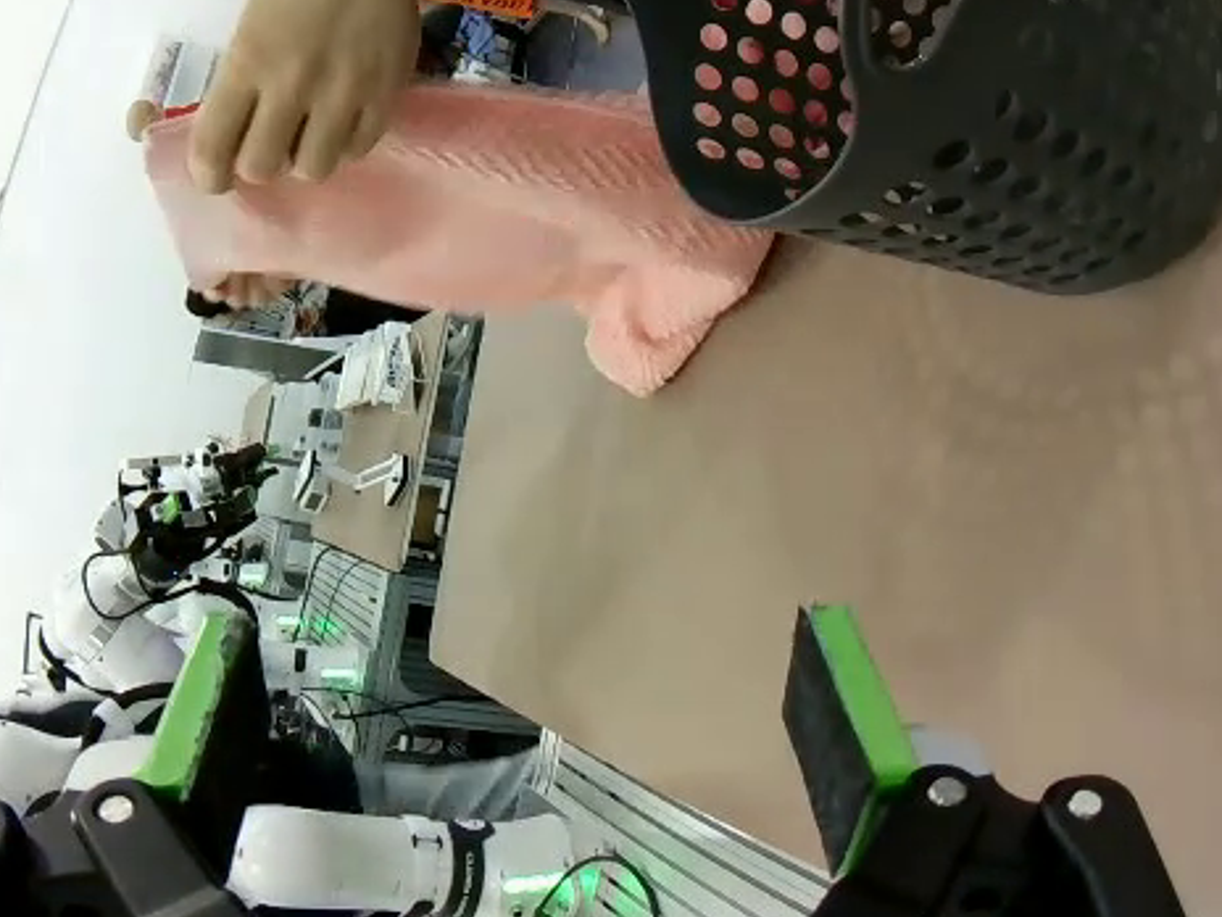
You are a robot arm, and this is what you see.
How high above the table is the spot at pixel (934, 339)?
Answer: 0.0 inches.
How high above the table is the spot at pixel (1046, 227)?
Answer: 4.0 inches.
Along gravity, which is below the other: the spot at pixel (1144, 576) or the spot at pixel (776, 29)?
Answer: The spot at pixel (1144, 576).
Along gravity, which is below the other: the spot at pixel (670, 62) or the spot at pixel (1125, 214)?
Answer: The spot at pixel (1125, 214).
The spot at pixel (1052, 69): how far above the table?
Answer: 6.0 inches.
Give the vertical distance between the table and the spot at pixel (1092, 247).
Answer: 2.8 inches.
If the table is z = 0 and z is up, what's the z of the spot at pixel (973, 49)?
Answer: 7.5 inches.
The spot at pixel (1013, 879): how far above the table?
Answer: 11.2 inches.
